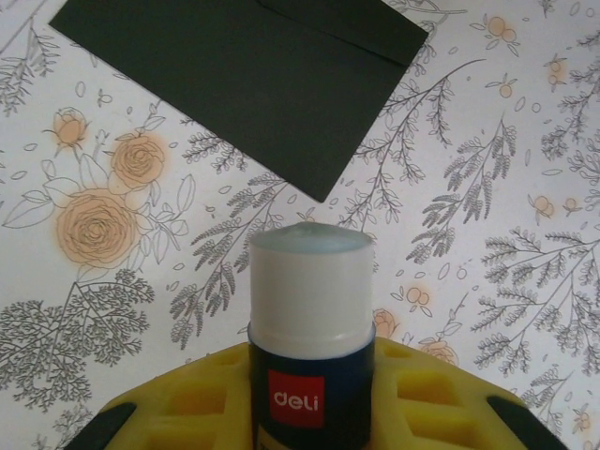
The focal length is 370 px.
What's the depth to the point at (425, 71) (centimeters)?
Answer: 22.0
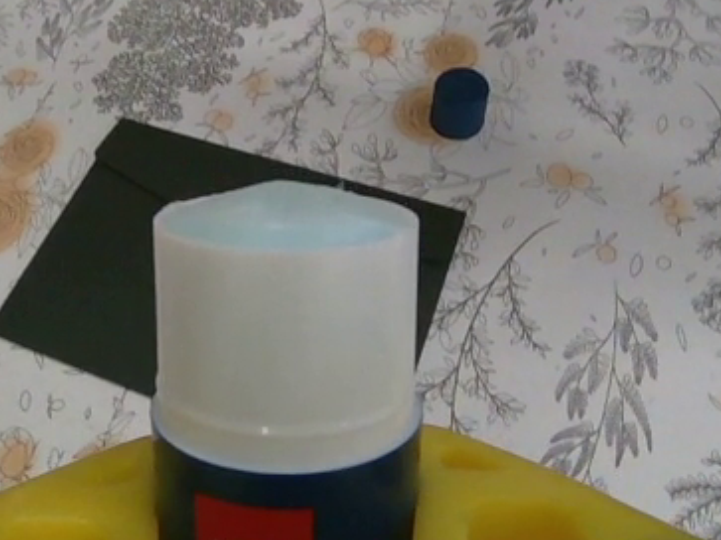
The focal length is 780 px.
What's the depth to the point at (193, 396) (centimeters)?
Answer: 6.3
